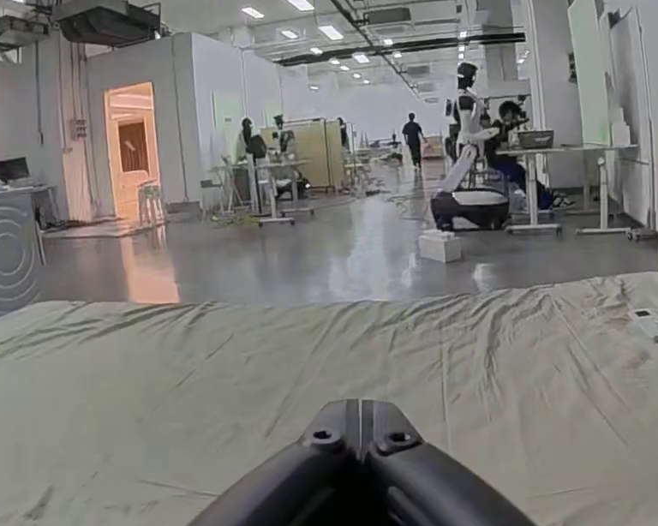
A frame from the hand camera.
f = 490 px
Can you estimate how far the spot at (415, 364) is from the spot at (219, 362)?
Options: 1.3 feet | 0.8 feet
1.3 feet
Guess how far the spot at (519, 49) is from the lens.
Options: 35.5 feet | 22.4 feet | 8.9 feet | 14.1 feet
22.4 feet
Give me the depth of the spot at (219, 362).
Options: 2.1 feet | 4.8 feet | 7.3 feet | 3.2 feet
3.2 feet
From the camera's point of view, how much farther is the spot at (176, 229) than the spot at (415, 364)?
Options: 18.0 feet | 29.3 feet
18.0 feet
If I'm looking through this camera, how far away is the spot at (409, 352)?
Options: 1.5 feet | 3.1 feet | 4.3 feet | 2.2 feet
3.1 feet
is the camera less than 7 feet away from the spot at (529, 41)
Options: No | Yes
No
What's the range from the camera to the spot at (344, 235)?
Options: 16.1 feet | 8.0 feet
16.1 feet
Measure the spot at (176, 229) to the spot at (519, 49), straight line.
Options: 30.9 feet | 19.4 feet | 49.4 feet | 12.1 feet
19.4 feet
